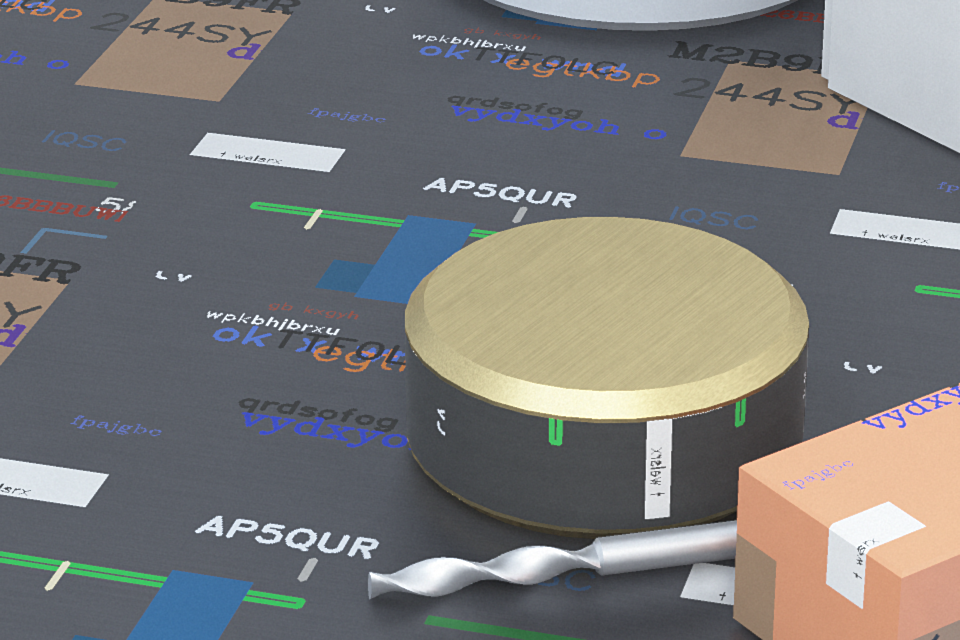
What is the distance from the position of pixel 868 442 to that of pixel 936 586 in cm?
4.3

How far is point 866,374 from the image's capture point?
73.4 cm

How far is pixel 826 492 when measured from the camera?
2.033 feet

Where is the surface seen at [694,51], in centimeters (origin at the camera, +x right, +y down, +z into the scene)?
(5.8, -7.2, 88.8)

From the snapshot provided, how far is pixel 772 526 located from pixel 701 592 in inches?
1.44

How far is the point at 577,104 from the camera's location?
859 mm

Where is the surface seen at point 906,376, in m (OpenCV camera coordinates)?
(0.095, 0.013, 0.733)

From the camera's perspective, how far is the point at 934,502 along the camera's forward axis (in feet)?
2.02

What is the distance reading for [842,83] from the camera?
860 mm

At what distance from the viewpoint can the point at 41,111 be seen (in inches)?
33.71

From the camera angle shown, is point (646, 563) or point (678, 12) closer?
point (646, 563)

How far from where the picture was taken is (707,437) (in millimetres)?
663

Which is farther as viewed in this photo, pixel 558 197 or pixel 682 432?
pixel 558 197

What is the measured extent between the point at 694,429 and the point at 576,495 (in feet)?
0.09

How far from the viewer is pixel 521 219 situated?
31.53 inches

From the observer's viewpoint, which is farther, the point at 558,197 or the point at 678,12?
the point at 678,12

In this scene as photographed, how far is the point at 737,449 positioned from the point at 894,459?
0.156ft

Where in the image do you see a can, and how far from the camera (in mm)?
(602, 374), 663 mm
